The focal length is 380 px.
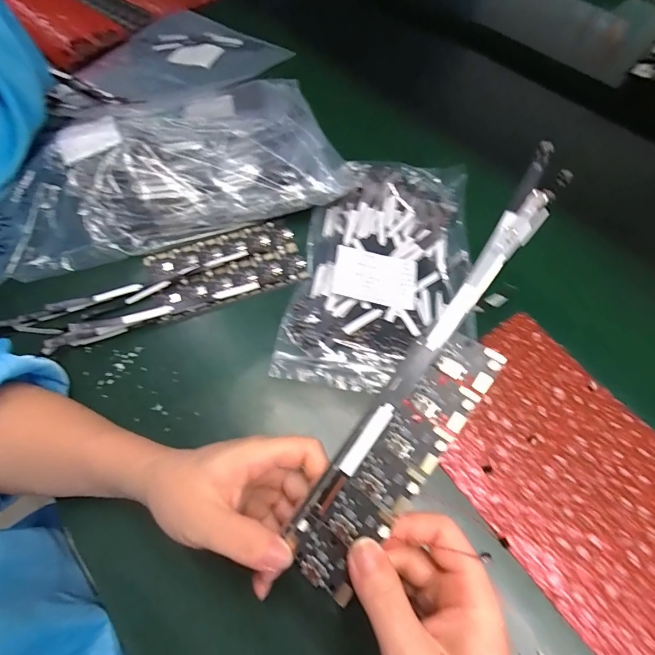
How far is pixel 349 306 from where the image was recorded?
31.6 centimetres

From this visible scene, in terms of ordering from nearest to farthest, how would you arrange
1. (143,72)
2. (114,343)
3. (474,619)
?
(474,619), (114,343), (143,72)

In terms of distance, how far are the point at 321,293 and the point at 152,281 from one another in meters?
0.151

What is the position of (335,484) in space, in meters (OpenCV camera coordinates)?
(0.004, 0.074, 0.180)

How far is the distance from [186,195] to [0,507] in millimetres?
272

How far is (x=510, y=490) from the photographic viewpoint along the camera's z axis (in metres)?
0.253

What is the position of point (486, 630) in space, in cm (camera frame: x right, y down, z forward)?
(5.9, 11.2, 14.1)

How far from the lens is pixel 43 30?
501 millimetres

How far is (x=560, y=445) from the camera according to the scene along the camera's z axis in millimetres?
267

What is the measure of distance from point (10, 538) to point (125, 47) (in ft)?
1.986

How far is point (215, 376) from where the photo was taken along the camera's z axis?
29.5cm

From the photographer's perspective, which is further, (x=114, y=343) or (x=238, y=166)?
(x=238, y=166)

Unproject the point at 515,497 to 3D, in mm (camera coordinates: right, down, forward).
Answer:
(124, 112, 251)

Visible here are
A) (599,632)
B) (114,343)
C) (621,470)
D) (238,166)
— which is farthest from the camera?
(238,166)

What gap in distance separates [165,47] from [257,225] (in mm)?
364

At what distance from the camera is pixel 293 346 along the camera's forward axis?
0.986ft

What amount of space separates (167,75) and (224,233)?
293 millimetres

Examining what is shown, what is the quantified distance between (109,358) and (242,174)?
199mm

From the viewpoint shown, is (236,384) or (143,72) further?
(143,72)

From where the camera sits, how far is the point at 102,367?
30.0 centimetres

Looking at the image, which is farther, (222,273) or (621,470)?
(222,273)

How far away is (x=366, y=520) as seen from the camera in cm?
17.2

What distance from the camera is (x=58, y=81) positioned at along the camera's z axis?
488 mm
